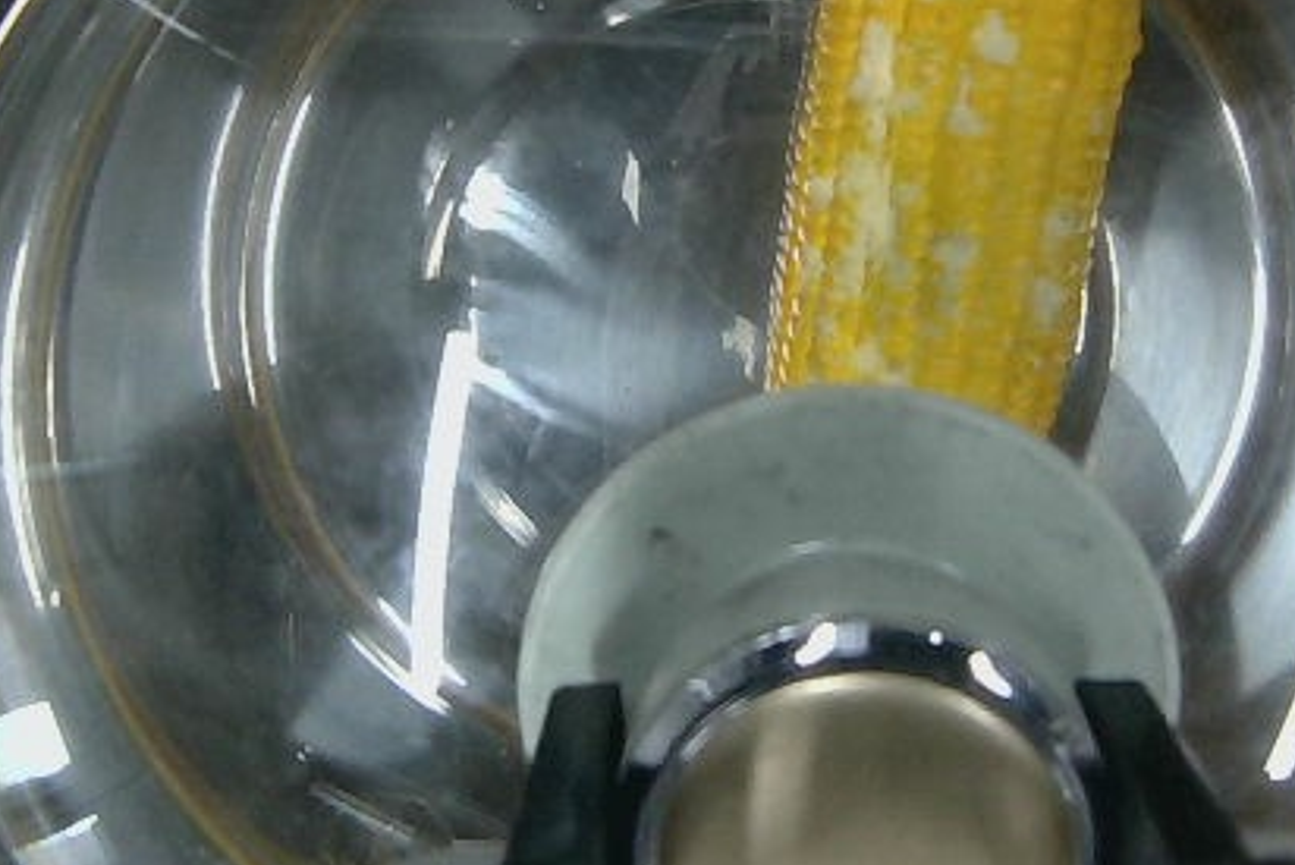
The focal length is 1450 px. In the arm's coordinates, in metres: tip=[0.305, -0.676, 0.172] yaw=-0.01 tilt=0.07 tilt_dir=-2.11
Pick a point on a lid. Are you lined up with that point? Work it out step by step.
Lid: at (337, 206)
Going straight down, the gripper lands at: (850, 772)
Offset right in the picture ≈ -0.089 m
Offset up in the picture ≈ 0.048 m
Picture right, in the arm's axes = (cos(yaw), sin(yaw)) = (cos(-0.01), sin(-0.01)) = (1.000, -0.010)
Picture up, in the arm's axes = (-sin(yaw), cos(yaw)) = (0.010, 1.000)
Move = offset right * picture right + offset up * picture up = -0.089 * (1.000, -0.010) + 0.048 * (0.010, 1.000) = (-0.089, 0.049) m
Goal = tip + move = (0.305, -0.676) + (-0.089, 0.049) = (0.216, -0.627) m
Length of the move = sqrt((-0.089)^2 + 0.049^2) = 0.102 m
Lined up (within 0.02 m)? 0.102 >= 0.02, so no
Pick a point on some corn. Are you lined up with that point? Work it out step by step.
Corn: at (972, 48)
Going straight down, the gripper lands at: (850, 772)
Offset right in the picture ≈ 0.021 m
Offset up in the picture ≈ 0.076 m
Picture right, in the arm's axes = (cos(yaw), sin(yaw)) = (cos(-0.01), sin(-0.01)) = (1.000, -0.010)
Picture up, in the arm's axes = (-sin(yaw), cos(yaw)) = (0.010, 1.000)
Move = offset right * picture right + offset up * picture up = 0.021 * (1.000, -0.010) + 0.076 * (0.010, 1.000) = (0.022, 0.076) m
Goal = tip + move = (0.305, -0.676) + (0.022, 0.076) = (0.327, -0.600) m
Length of the move = sqrt(0.022^2 + 0.076^2) = 0.079 m
Lined up (within 0.02 m)? 0.079 >= 0.02, so no
